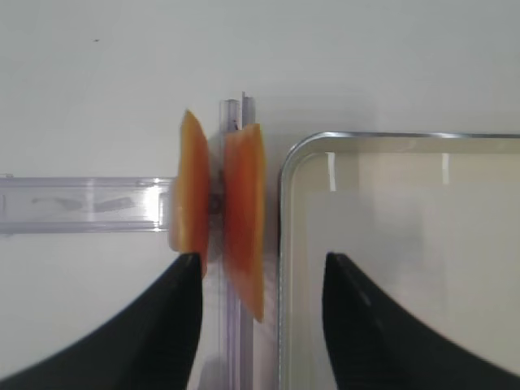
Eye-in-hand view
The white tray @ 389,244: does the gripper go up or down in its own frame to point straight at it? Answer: Down
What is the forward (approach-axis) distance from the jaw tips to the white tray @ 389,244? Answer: 0.125 m
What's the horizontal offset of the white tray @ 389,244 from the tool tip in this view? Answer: Right 0.085 m
